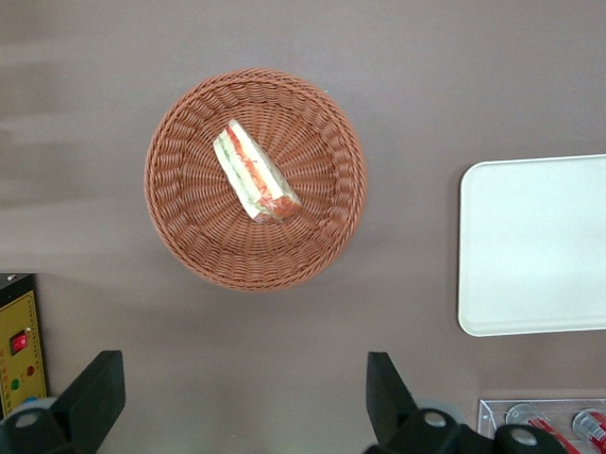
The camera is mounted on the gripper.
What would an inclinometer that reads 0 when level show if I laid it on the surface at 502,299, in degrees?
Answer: 1
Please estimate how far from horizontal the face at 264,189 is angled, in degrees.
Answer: 33
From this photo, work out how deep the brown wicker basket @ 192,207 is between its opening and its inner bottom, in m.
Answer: 0.046
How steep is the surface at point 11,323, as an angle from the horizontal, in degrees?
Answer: 89
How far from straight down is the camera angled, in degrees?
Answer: 11
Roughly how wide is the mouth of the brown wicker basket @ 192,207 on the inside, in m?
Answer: 0.274
